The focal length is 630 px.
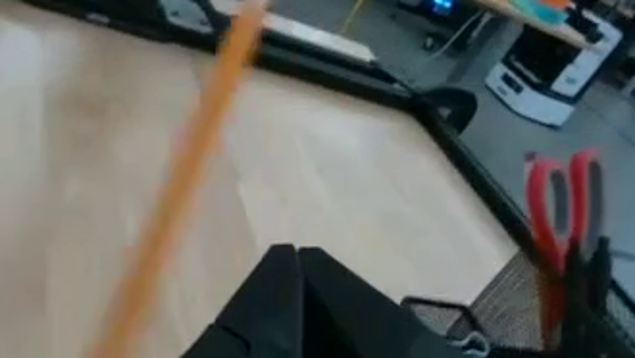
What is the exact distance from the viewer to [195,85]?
54.9 centimetres

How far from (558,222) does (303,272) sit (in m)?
0.307

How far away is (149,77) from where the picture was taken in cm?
51.9

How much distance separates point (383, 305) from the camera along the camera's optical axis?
82 mm

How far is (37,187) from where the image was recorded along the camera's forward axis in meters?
0.347

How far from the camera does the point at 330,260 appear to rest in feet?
0.326

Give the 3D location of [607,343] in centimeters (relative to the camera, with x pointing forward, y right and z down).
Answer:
(32.8, 14.0, 8.1)

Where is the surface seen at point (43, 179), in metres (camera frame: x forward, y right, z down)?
(0.354, -0.165, 0.001)

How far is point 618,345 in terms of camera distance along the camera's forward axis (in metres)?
0.322

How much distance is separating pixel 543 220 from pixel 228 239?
0.187 m

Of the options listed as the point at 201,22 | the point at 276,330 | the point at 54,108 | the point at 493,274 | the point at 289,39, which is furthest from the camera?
the point at 289,39

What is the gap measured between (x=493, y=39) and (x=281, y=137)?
9.096ft

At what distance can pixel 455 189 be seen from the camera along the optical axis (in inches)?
25.77

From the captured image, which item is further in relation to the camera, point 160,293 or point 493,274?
point 493,274

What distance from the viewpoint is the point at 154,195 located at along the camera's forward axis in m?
0.399

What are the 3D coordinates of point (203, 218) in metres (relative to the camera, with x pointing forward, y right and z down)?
(0.406, -0.077, 0.026)

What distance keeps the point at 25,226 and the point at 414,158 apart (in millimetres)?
433

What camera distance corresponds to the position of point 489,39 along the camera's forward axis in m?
3.110

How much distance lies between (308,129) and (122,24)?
201mm

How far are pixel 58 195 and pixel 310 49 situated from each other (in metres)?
0.441

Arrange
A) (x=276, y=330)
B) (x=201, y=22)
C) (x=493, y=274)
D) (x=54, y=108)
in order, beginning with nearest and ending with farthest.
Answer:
(x=276, y=330) → (x=54, y=108) → (x=493, y=274) → (x=201, y=22)

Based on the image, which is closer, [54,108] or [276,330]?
[276,330]

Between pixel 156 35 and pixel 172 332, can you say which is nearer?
pixel 172 332
